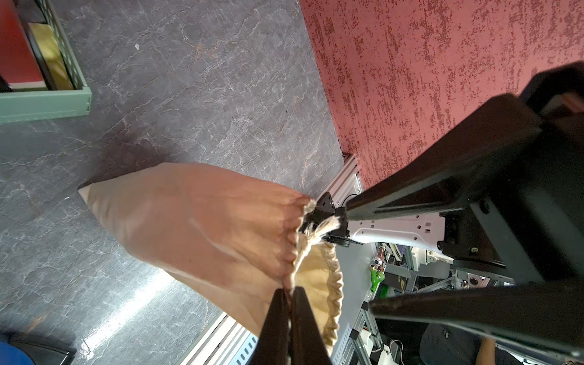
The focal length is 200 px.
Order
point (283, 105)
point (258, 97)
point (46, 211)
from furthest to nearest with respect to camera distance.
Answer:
point (283, 105), point (258, 97), point (46, 211)

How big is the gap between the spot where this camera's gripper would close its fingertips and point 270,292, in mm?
10

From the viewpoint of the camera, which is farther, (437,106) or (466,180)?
(437,106)

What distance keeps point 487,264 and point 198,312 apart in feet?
1.441

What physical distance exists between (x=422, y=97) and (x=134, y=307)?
750 millimetres

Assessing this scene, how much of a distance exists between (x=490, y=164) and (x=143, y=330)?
433 millimetres

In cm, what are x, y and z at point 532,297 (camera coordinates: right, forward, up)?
(7.4, 6.3, -3.3)

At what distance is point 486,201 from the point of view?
0.115 metres

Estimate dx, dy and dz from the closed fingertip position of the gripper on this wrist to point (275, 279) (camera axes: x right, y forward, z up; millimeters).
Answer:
(-7, 2, 7)

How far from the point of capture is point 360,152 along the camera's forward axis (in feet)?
2.489

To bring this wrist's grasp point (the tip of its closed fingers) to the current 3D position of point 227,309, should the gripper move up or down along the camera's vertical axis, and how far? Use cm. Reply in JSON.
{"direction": "down", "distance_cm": 2.2}

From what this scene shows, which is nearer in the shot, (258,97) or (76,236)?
(76,236)

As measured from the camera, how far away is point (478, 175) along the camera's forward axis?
9.8 cm

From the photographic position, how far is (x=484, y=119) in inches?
3.45

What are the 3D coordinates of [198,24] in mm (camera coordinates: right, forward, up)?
(-163, 364, 261)

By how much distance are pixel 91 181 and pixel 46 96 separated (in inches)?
4.56

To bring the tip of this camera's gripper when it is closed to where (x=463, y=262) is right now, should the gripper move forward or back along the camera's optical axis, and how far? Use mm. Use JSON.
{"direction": "forward", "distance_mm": 172}

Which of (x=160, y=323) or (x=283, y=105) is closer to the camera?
(x=160, y=323)

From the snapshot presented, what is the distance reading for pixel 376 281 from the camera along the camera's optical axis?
2.878 ft

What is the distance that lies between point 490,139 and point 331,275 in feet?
0.324

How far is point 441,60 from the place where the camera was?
49.8 centimetres

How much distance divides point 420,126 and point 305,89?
0.349 meters

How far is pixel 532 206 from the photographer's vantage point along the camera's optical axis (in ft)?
0.315

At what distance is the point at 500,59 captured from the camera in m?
0.441

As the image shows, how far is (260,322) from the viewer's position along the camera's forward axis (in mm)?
107

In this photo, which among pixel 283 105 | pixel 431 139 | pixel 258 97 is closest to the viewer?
pixel 258 97

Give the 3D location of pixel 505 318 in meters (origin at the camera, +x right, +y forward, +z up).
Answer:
(0.068, 0.064, -0.040)
